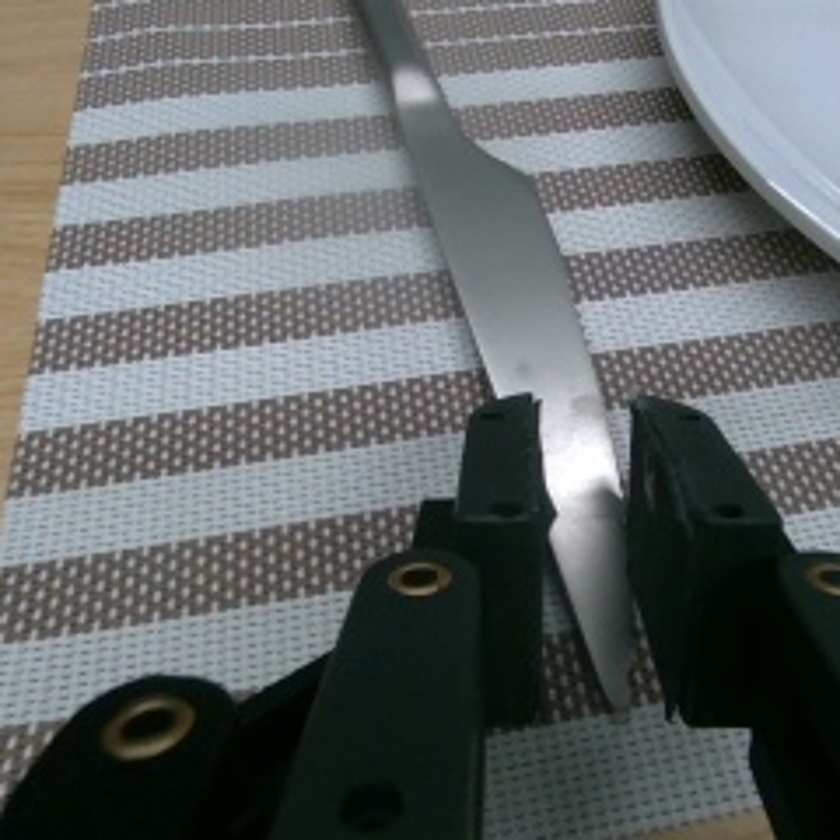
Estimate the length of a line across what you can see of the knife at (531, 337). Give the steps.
Real size ~ 1.8 cm
Endpoints: (479, 357), (577, 320)
Apparent size = sqrt((577 - 479)**2 + (357 - 320)**2) = 105 px
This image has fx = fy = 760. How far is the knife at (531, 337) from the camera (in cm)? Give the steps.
Distance from the camera = focal length * real size / apparent size = 760 * 1.8 / 105 = 13.0 cm
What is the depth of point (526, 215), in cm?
14.2
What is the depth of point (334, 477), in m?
0.115
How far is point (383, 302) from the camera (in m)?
0.133
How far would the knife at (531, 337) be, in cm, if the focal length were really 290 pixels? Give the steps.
Distance from the camera = focal length * real size / apparent size = 290 * 1.8 / 105 = 5.0 cm
